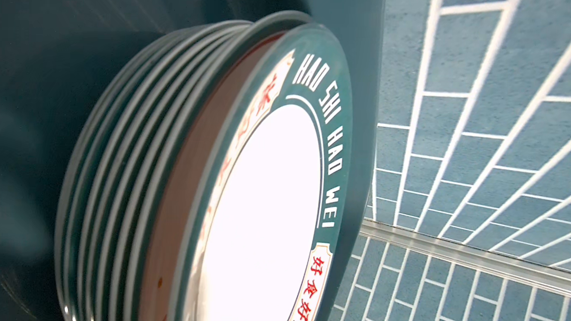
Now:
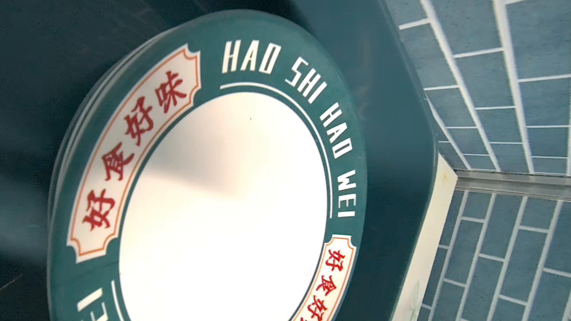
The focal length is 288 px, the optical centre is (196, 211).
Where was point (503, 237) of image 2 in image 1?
[372, 271]
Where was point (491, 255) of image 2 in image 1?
[363, 285]
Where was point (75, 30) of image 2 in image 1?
out of view
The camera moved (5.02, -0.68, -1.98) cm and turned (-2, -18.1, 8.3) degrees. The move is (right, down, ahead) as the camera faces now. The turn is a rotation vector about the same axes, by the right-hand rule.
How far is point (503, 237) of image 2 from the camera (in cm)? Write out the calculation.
Match in image 1: (372, 271)
Lens distortion: small
Corrected for the turn = (372, 271) rotated by (2, 18.1, -8.3) degrees = (541, 236)
Disparity in x = 541 − 503 = 38 px
Pixels from centre = 541 − 196 = 345 px
Depth = (focal length × move right − pixels from centre × move ahead) / disparity = (288 × 5.02 − 345 × (-1.98)) / 38 = (1445.76 − (-683.1)) / 38 = 2128.86 / 38 = 56.0 cm
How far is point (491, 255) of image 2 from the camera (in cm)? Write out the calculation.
Match in image 1: (363, 285)
Lens distortion: small
Corrected for the turn = (363, 285) rotated by (2, 18.1, -8.3) degrees = (528, 255)
Disparity in x = 528 − 491 = 37 px
Pixels from centre = 528 − 196 = 332 px
Depth = (focal length × move right − pixels from centre × move ahead) / disparity = (288 × 5.02 − 332 × (-1.98)) / 37 = (1445.76 − (-657.36)) / 37 = 2103.12 / 37 = 56.8 cm
